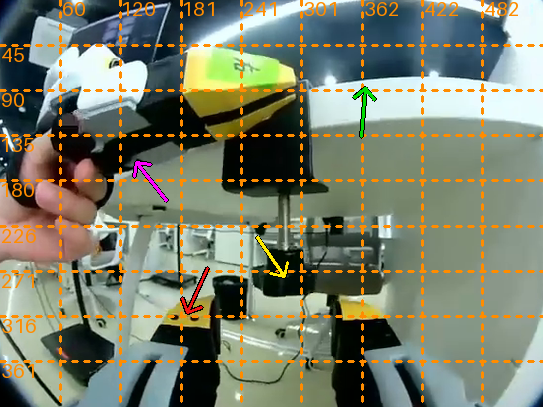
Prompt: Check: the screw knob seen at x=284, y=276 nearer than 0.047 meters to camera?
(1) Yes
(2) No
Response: 2

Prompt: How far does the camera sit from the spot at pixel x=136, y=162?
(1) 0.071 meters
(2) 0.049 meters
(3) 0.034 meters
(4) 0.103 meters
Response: 4

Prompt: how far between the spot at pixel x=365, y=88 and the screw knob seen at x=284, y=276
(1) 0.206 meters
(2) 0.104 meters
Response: 2

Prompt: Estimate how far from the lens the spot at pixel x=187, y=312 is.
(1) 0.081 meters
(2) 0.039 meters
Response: 1

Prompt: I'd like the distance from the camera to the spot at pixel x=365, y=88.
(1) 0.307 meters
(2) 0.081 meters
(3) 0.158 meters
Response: 2

